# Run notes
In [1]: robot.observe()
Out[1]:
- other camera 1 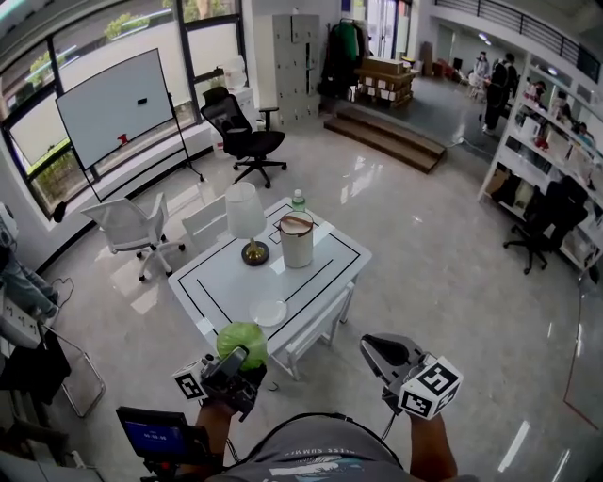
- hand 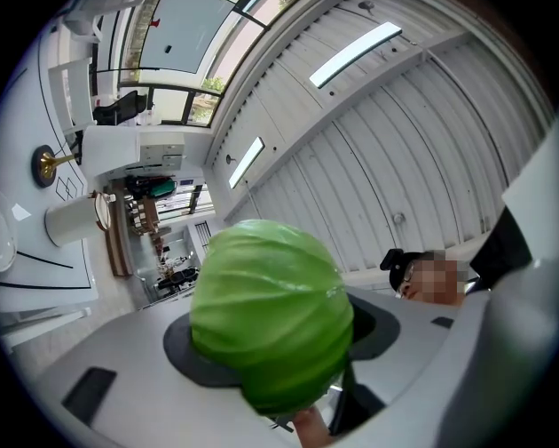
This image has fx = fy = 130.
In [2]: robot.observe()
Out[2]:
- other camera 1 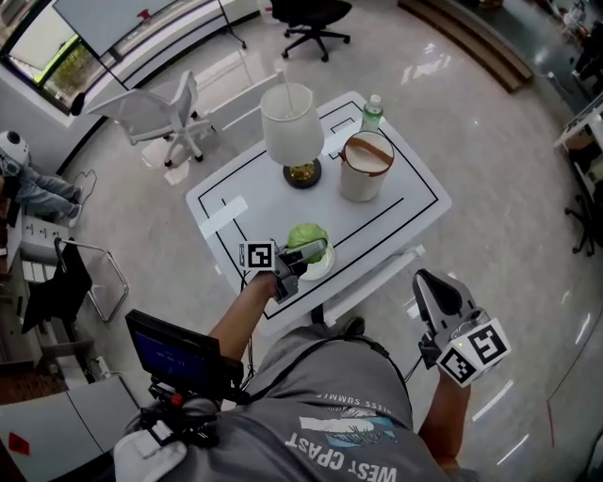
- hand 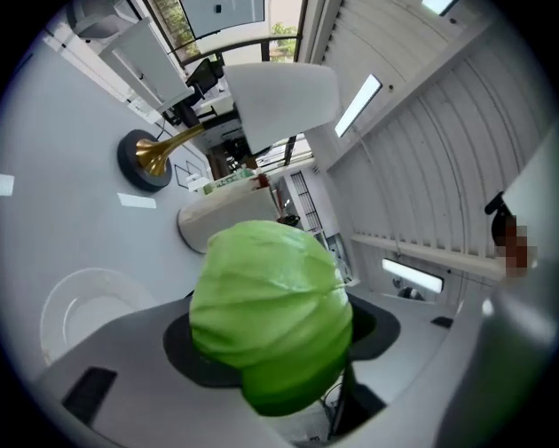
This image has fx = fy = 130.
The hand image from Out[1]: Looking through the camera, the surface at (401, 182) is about 1.04 meters away.
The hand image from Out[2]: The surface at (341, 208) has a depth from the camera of 3.40 meters.
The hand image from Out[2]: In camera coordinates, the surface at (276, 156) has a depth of 5.82 meters.
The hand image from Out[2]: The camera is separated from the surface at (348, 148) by 2.07 meters.
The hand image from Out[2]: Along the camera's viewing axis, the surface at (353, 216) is 3.14 meters out.
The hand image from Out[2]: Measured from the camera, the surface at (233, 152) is 3.38 meters away.
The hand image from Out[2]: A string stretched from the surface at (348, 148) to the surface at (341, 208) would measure 1.67 meters.
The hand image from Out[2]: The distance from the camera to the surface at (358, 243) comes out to 3.31 meters.
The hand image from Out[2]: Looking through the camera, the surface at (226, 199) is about 0.25 meters away.
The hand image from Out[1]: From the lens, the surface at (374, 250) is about 1.39 meters away.
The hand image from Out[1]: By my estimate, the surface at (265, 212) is 2.55 meters from the camera.
